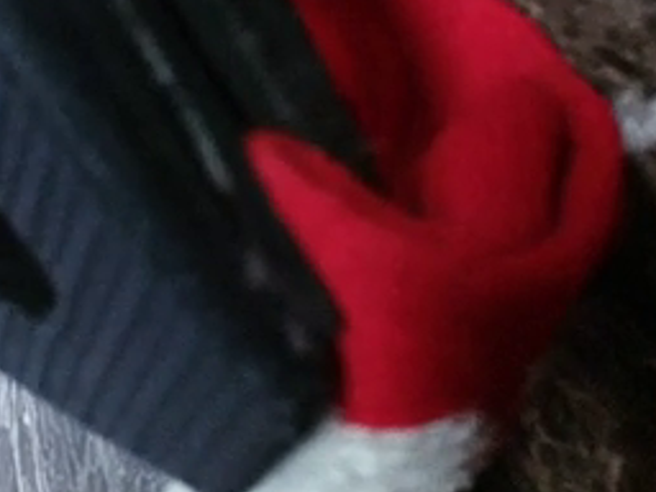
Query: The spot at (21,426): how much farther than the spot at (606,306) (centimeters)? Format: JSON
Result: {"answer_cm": 15.3}
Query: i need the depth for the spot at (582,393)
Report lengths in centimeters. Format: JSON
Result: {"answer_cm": 7.8}
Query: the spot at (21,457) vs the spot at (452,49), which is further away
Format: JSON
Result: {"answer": "spot at (21,457)"}
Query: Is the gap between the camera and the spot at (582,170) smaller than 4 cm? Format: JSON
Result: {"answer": false}
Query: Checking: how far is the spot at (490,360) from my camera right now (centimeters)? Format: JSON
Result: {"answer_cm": 4.7}
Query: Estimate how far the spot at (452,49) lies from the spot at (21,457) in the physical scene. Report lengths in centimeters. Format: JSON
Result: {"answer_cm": 19.8}
